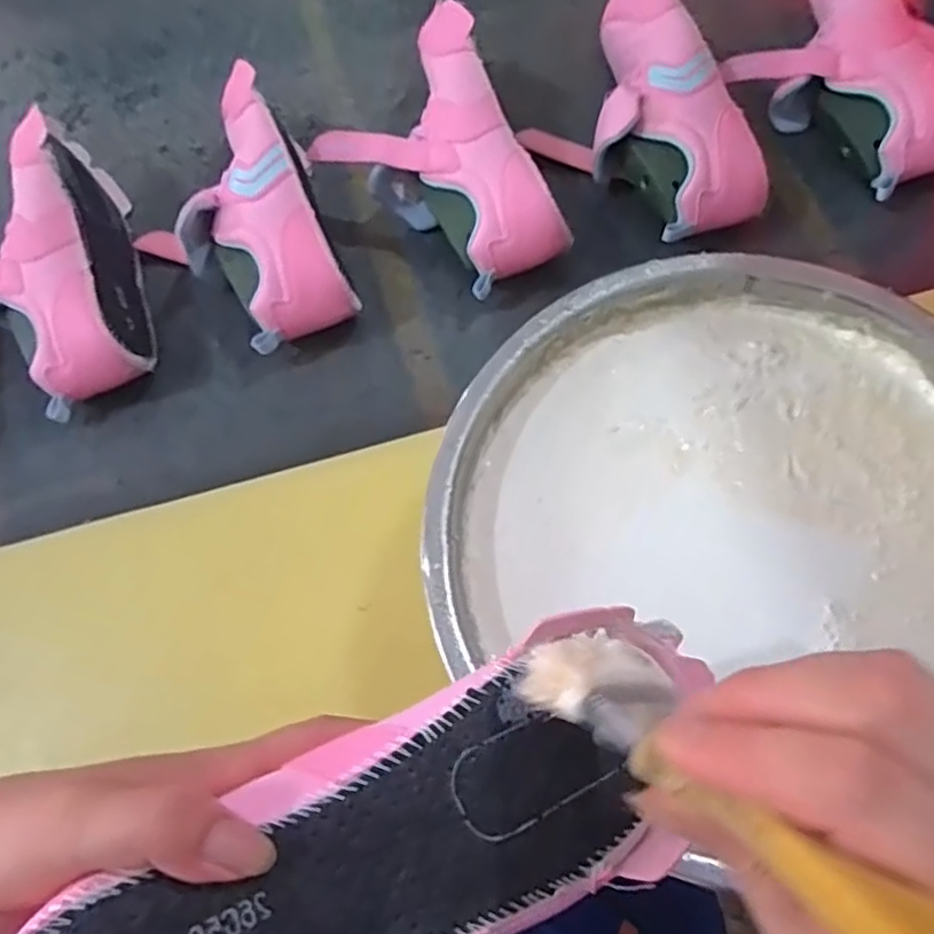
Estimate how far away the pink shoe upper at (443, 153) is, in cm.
57.9
